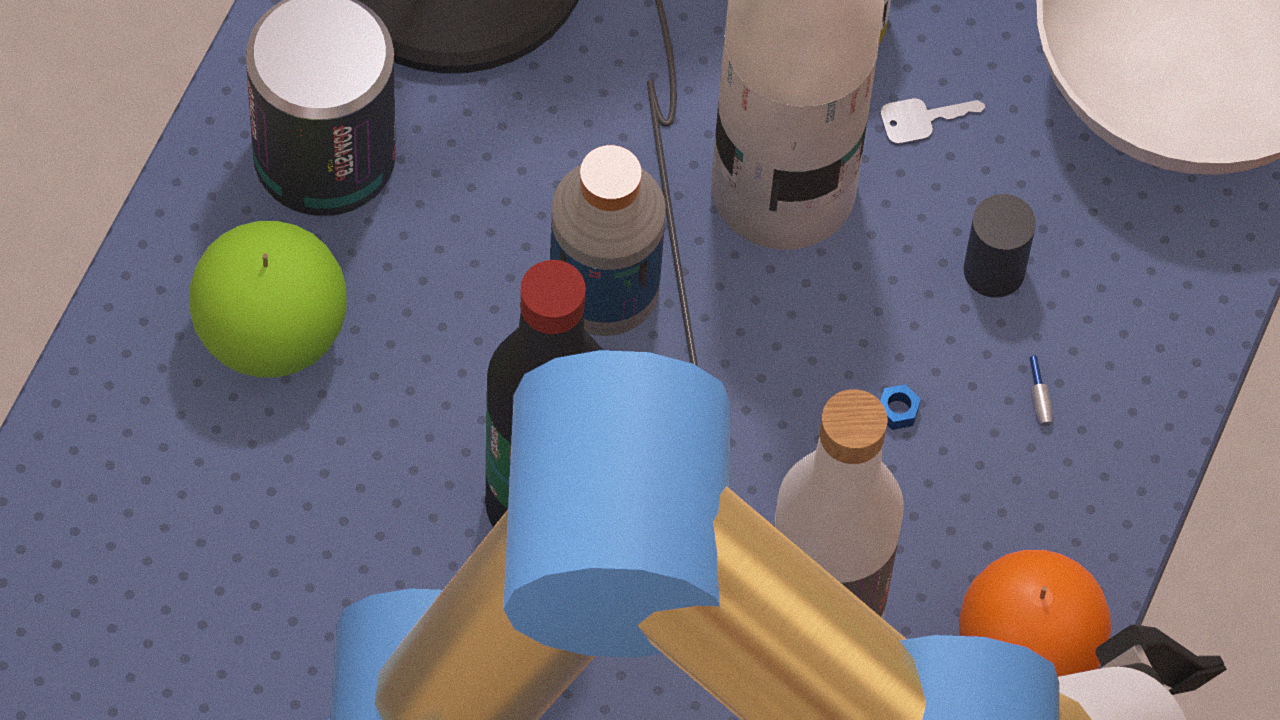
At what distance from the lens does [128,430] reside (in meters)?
2.541

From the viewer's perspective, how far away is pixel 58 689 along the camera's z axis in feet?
8.122

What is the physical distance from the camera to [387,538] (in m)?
2.518

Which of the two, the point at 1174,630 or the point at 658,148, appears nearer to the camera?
the point at 658,148

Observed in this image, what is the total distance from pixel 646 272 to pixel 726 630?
17.94 inches

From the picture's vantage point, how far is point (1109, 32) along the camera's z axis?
104.61 inches

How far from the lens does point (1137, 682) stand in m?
2.224

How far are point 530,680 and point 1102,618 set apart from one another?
1.187 feet

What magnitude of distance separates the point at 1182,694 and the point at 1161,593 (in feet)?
0.255

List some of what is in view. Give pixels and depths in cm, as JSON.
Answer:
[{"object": "key", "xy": [920, 119], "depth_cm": 263.4}, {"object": "can", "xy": [322, 104], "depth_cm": 250.3}]

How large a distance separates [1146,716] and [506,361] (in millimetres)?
371

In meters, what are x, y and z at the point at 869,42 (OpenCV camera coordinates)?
(0.111, -0.154, 2.441)

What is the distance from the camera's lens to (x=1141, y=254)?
2606 millimetres

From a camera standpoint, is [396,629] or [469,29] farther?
[469,29]

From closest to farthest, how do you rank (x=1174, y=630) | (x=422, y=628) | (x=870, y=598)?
(x=422, y=628) < (x=870, y=598) < (x=1174, y=630)

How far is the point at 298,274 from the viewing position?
250.4 cm

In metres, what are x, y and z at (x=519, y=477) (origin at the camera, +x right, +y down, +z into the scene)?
(-0.051, 0.049, 2.117)

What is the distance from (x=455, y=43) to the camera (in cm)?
262.8
